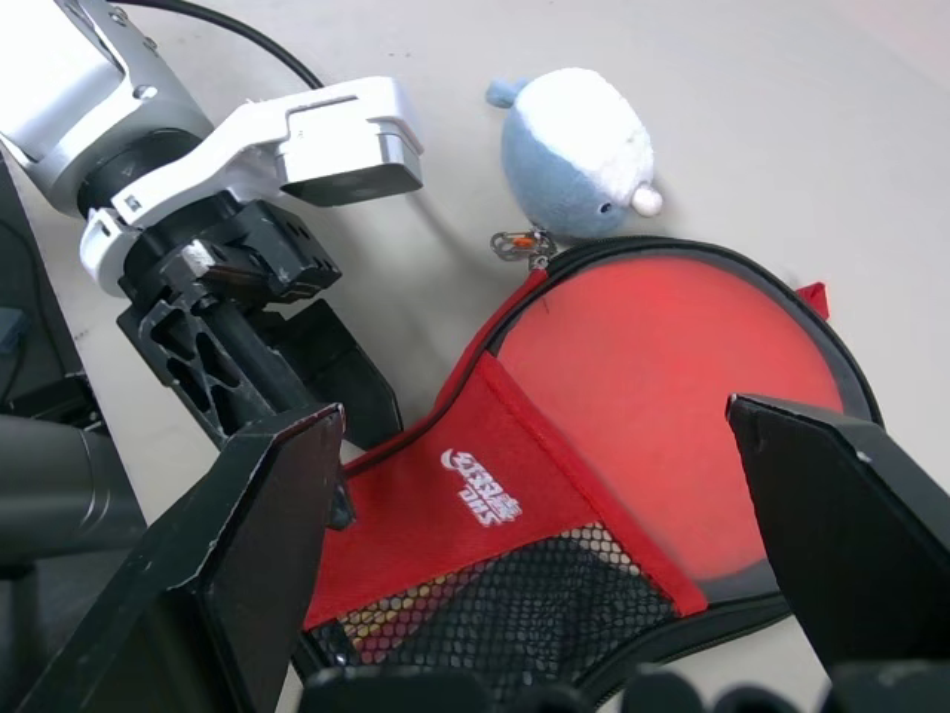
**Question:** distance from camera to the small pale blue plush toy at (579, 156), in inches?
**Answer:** The camera is 10.9in from the small pale blue plush toy at (579, 156).

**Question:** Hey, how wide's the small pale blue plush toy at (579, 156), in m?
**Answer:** I'd put it at 0.074m.

